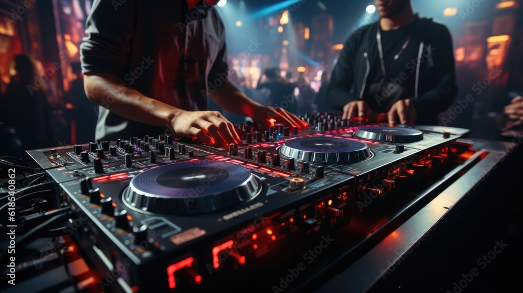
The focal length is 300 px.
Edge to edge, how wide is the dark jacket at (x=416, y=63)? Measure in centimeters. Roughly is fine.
~52 centimeters
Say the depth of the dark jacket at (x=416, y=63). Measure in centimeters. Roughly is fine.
~142 centimeters
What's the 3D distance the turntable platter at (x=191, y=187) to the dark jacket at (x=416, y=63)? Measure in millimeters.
~1395 millimeters
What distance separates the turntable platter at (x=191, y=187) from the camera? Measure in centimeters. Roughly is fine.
~39 centimeters
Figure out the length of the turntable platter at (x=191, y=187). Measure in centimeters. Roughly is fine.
~18 centimeters
